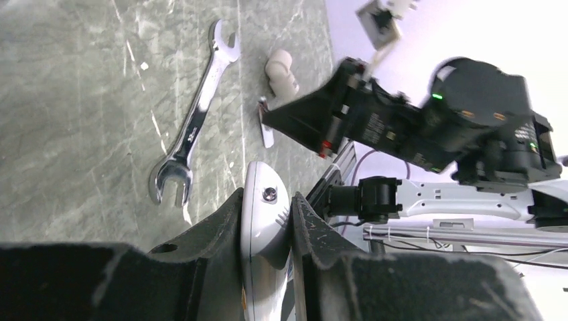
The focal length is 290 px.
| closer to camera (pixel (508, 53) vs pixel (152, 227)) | Pixel (152, 227) |
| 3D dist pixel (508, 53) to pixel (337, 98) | 0.581 m |
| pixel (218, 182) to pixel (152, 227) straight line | 0.092 m |
